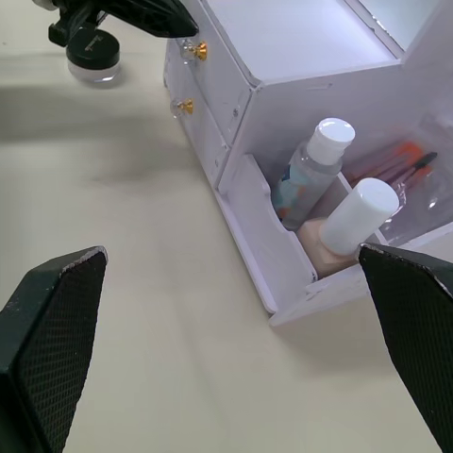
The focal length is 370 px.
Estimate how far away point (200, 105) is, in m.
0.30
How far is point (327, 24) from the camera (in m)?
0.28
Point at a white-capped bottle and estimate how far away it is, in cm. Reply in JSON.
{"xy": [316, 162], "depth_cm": 22.9}
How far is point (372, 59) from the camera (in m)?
0.26
